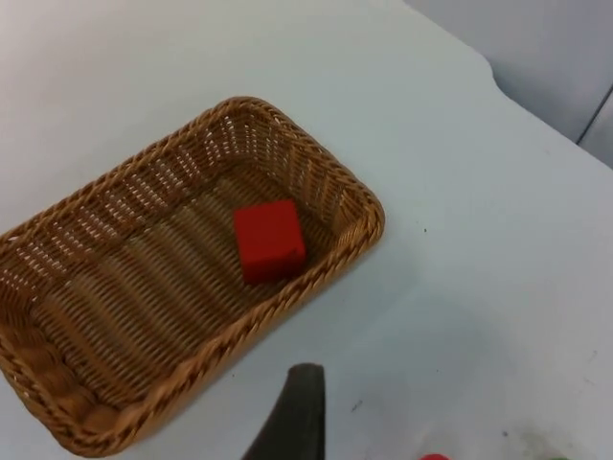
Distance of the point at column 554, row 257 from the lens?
21.1 in

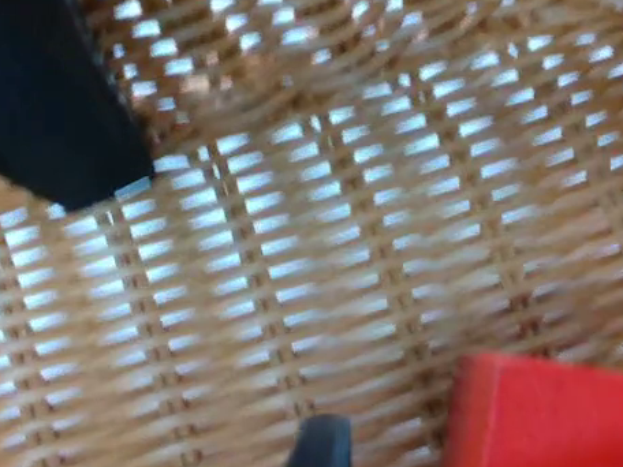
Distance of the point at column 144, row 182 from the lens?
7.1 in

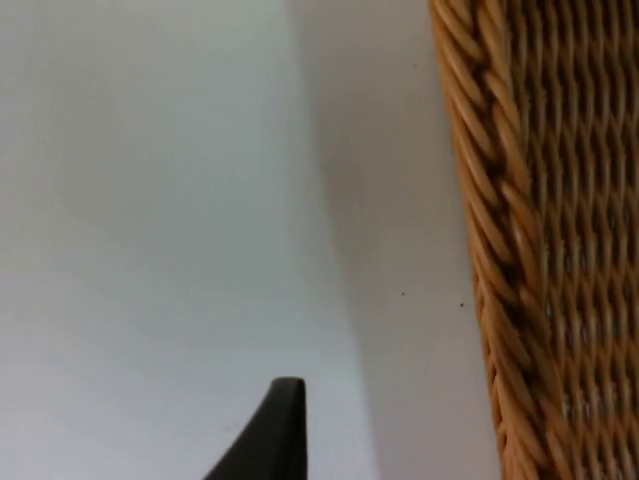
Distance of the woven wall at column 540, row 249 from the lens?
5.9 in

